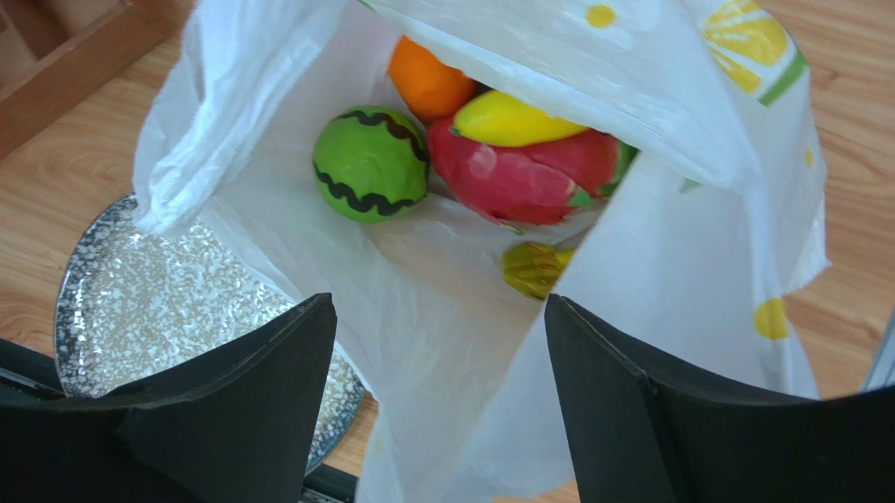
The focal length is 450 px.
For the green round fruit @ (370, 162) to get to the red dragon fruit @ (525, 172), it must be dragged across the image to the right.
From the camera's view, the lemon is located, with respect to the hand, on the right.
